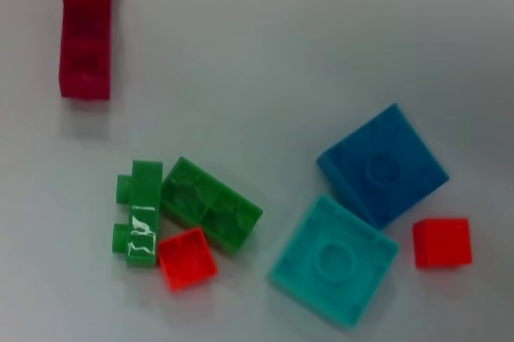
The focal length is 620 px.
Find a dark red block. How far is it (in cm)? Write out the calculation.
Location: (441, 240)
Edges: (415, 244), (470, 241)
Size in the image = √((470 − 415)² + (244 − 241)²) = 55 px
Real size ≈ 1.8 cm
Depth = focal length × real size / size in the image = 620 × 1.8 / 55 = 20.3 cm
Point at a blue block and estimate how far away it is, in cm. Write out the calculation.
Location: (381, 169)
Edges: (354, 133), (408, 208)
Size in the image = √((408 − 354)² + (208 − 133)²) = 92 px
Real size ≈ 3.1 cm
Depth = focal length × real size / size in the image = 620 × 3.1 / 92 = 20.9 cm
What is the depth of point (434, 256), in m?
0.21
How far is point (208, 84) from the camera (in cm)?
21.6
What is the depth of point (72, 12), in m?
0.20
